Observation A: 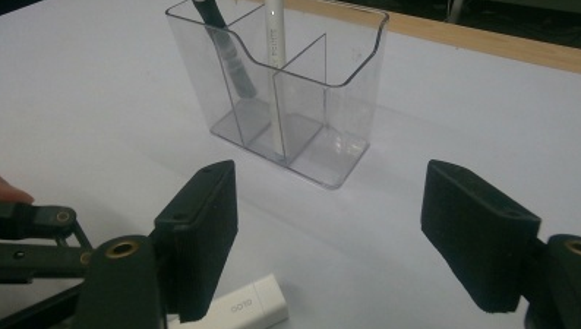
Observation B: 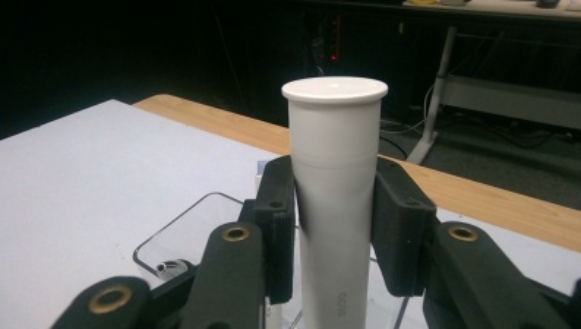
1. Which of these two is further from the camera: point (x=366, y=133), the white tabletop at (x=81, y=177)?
white tabletop at (x=81, y=177)
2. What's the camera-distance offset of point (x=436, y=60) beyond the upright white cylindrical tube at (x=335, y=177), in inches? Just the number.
62.8
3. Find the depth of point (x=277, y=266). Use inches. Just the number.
3.0
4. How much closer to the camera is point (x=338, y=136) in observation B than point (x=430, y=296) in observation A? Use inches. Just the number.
3.5
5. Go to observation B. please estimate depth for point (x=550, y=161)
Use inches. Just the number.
63.6
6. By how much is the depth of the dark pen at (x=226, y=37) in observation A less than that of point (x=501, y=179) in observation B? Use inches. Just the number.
51.7
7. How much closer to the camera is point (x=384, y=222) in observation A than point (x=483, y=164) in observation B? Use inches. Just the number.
54.8
